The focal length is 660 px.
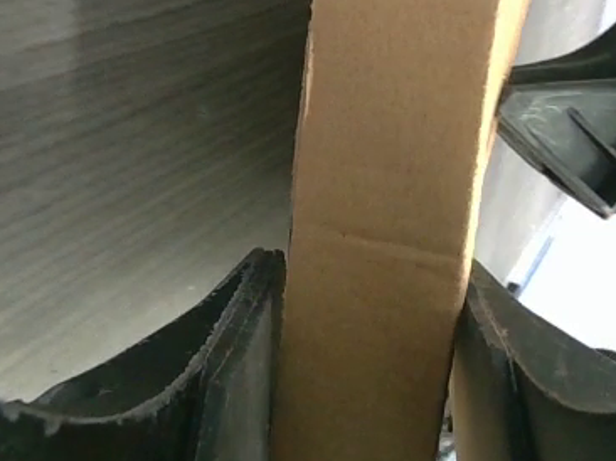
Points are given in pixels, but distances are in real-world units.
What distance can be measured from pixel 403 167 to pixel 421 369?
0.116ft

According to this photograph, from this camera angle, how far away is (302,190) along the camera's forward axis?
112 millimetres

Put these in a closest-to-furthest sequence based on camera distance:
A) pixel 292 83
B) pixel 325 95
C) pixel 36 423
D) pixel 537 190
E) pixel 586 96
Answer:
pixel 36 423 < pixel 325 95 < pixel 292 83 < pixel 586 96 < pixel 537 190

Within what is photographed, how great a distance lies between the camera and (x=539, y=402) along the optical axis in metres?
0.062

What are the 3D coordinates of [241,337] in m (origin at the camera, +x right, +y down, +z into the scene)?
(-0.009, 0.015, 0.097)

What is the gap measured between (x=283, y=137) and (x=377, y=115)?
102mm

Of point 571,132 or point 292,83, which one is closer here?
point 292,83

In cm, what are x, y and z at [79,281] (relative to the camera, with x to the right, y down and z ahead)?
(-5.0, 1.1, 15.4)

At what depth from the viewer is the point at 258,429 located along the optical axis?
11.1 centimetres

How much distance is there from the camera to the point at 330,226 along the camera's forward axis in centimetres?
11.2

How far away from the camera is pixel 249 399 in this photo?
103 millimetres

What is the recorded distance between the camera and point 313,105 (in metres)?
0.107

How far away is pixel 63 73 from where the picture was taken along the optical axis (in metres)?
0.130

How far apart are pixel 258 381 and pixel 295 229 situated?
1.00 inches

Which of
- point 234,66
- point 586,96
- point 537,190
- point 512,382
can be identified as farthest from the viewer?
point 537,190

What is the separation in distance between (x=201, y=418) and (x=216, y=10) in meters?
0.112

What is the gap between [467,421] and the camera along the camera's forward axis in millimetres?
101

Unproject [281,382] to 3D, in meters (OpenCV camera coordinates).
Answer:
(-0.004, 0.027, 0.122)

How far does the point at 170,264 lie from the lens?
0.180 meters

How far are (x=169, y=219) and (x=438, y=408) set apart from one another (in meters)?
0.088

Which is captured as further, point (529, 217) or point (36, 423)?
point (529, 217)

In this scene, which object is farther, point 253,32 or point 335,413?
point 253,32

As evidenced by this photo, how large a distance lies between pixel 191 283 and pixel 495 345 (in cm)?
11.8
